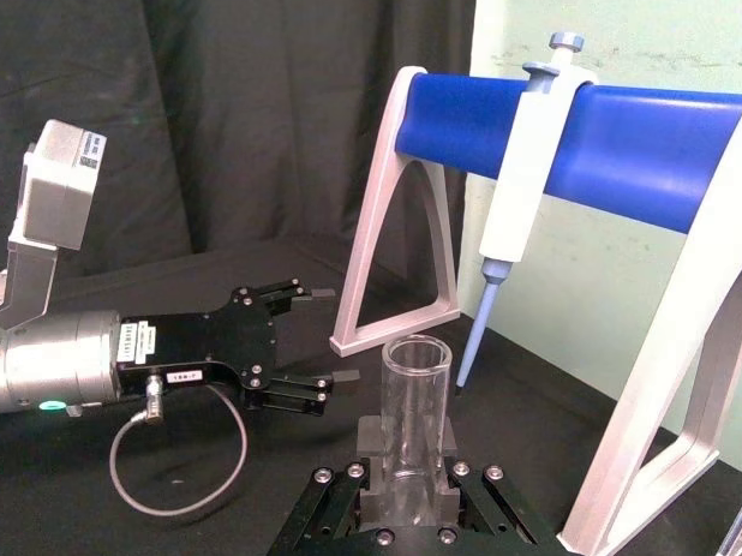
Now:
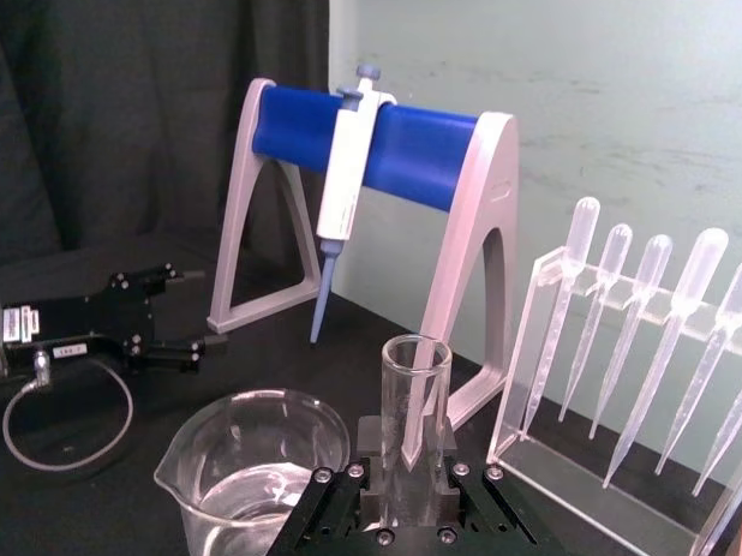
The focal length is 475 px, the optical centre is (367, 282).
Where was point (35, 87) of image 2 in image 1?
[178, 89]
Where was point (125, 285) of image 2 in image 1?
[248, 301]
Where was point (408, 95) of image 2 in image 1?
hidden
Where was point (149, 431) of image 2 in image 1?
[263, 471]
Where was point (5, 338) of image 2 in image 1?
[119, 357]
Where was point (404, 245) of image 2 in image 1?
[545, 264]
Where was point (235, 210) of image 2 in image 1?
[371, 219]
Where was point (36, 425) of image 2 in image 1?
[149, 447]
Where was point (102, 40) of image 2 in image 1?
[243, 40]
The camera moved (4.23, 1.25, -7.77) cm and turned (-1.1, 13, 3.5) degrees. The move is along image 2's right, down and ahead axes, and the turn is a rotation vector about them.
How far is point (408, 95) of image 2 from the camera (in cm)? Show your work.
Same point in image 1: hidden, so can't triangulate
Depth by eye ≈ 81.3 cm
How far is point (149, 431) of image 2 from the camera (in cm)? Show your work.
Same point in image 1: (263, 471)
Lens distortion: small
With the camera's turn undone = (263, 471) rotated by (1.1, -13, -3.5) degrees = (156, 484)
Parallax in y = 484 - 431 = 53 px
Pixels from centre = 484 - 282 = 202 px
Depth = (focal length × move down - pixels from centre × move ahead) / parallax = (475 × 1.25 - 202 × (-7.77)) / 53 = (593.75 - (-1569.54)) / 53 = 2163.29 / 53 = 40.8 cm
